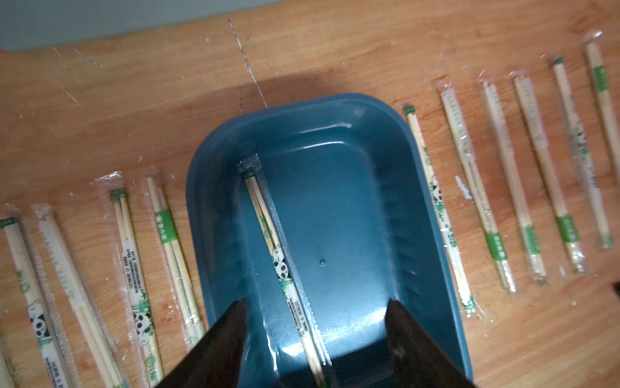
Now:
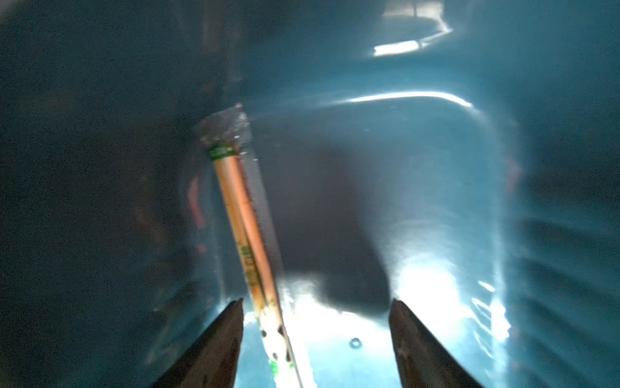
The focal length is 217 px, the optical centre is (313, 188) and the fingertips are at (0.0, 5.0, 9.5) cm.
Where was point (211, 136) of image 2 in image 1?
[244, 168]
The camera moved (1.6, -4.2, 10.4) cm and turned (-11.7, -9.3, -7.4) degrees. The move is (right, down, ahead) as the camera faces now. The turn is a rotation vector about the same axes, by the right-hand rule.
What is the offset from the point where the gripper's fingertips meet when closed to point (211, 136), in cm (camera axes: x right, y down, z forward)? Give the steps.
Same point in image 1: (244, 168)
Lens distortion: small
With the camera's turn undone = (244, 168) rotated by (11.7, 9.3, 7.4) degrees = (285, 117)
Disparity in x = 285 - 211 = 74 px
Pixels from centre = 285 - 313 = -28 px
Depth = (focal length * move right - pixels from centre * move ahead) / disparity = (217 * 1.6 - (-28) * 10.4) / 74 = (347.2 - (-291.2)) / 74 = 638.4 / 74 = 8.6 cm
Right of the camera ≈ -4.0 cm
Down from the camera ≈ -1.9 cm
From the fingertips = (right, down, depth) - fingertips = (-4.0, -1.9, 8.6) - (0.0, 5.0, 9.5) = (-4.0, -6.9, -0.9) cm
If I closed now, would that point be between the fingertips? no
